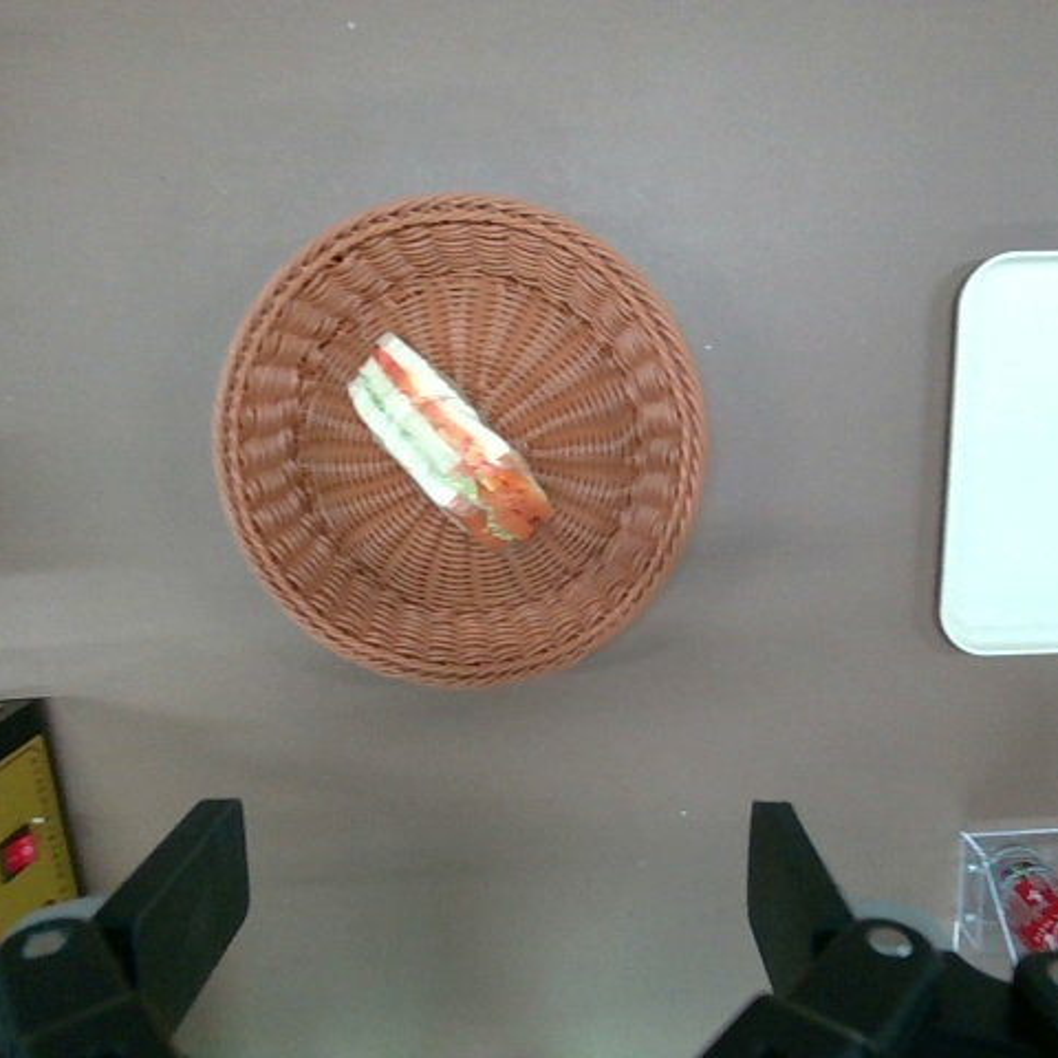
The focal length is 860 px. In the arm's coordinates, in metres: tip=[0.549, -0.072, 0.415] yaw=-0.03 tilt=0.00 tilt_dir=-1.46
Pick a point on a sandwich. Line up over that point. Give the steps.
Sandwich: at (448, 441)
Spot straight below the gripper: (545, 517)
Offset right in the image: about -0.048 m
Offset up in the image: about 0.056 m
Image right, in the arm's axes = (cos(yaw), sin(yaw)) = (cos(-0.03), sin(-0.03)) = (1.000, -0.030)
Image up, in the arm's axes = (-sin(yaw), cos(yaw)) = (0.030, 1.000)
Move = offset right * image right + offset up * image up = -0.048 * (1.000, -0.030) + 0.056 * (0.030, 1.000) = (-0.046, 0.057) m
New position = tip + move = (0.549, -0.072) + (-0.046, 0.057) = (0.503, -0.015) m
Length of the move = sqrt((-0.046)^2 + 0.057^2) = 0.073 m
Lined up already (within 0.02 m)? 0.073 >= 0.02, so no
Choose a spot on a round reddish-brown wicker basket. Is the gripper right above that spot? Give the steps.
Round reddish-brown wicker basket: at (298, 594)
Spot straight below the gripper: (545, 517)
Offset right in the image: about -0.151 m
Offset up in the image: about -0.040 m
Image right, in the arm's axes = (cos(yaw), sin(yaw)) = (cos(-0.03), sin(-0.03)) = (1.000, -0.030)
Image up, in the arm's axes = (-sin(yaw), cos(yaw)) = (0.030, 1.000)
Move = offset right * image right + offset up * image up = -0.151 * (1.000, -0.030) + (-0.040) * (0.030, 1.000) = (-0.152, -0.035) m
New position = tip + move = (0.549, -0.072) + (-0.152, -0.035) = (0.397, -0.107) m
Length of the move = sqrt((-0.152)^2 + (-0.035)^2) = 0.156 m
Lined up (within 0.02 m)? 0.156 >= 0.02, so no
